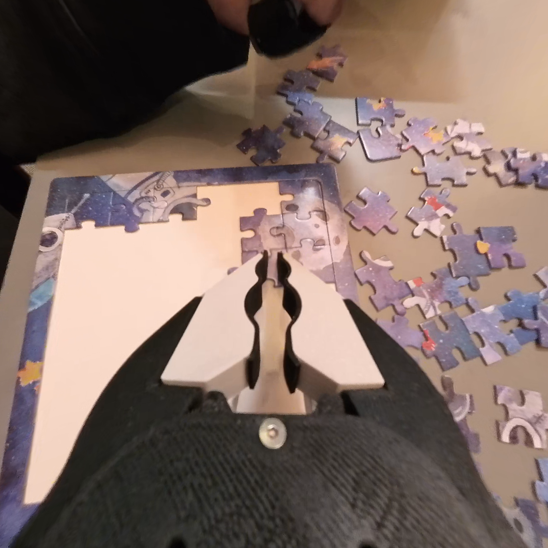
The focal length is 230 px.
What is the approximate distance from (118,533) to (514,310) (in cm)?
22.2

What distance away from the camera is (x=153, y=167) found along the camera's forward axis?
0.18 meters

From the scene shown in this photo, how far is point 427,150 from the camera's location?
0.18m

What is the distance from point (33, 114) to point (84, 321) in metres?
0.15

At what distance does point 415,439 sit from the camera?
0.171 feet

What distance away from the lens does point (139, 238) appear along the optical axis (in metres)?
0.16

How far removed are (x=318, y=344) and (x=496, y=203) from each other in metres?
0.20

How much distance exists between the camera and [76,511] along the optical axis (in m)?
0.04

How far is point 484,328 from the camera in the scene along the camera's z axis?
15.1 cm

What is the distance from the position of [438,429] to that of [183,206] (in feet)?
0.59

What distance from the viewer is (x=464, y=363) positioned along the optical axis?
14.7cm

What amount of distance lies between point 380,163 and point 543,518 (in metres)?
0.24

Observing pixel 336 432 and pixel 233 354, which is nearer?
pixel 336 432

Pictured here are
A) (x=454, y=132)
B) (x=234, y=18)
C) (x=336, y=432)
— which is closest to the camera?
(x=336, y=432)

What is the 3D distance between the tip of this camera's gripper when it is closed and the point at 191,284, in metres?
0.06

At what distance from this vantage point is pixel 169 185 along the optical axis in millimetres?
174

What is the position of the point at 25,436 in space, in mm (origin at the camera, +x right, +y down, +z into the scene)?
(-143, 94, 132)

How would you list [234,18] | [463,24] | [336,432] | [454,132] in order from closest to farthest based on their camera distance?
[336,432], [234,18], [454,132], [463,24]

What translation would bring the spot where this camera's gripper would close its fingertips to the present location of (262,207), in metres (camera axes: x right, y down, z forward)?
(-0.008, -0.036, 0.019)

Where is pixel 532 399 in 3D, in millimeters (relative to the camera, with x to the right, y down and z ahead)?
(159, 77, 141)

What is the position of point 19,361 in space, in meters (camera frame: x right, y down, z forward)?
(-0.158, 0.054, 0.142)

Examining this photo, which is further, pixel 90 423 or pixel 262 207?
pixel 262 207

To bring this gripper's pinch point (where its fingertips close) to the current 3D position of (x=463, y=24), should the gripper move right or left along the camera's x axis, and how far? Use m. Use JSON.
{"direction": "right", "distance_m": 0.184}

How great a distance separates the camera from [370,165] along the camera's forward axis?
0.18 metres

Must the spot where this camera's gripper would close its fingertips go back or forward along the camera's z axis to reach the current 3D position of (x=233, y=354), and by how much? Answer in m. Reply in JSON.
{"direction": "back", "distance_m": 0.082}

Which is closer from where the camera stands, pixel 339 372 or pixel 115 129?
pixel 339 372

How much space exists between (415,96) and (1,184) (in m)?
0.35
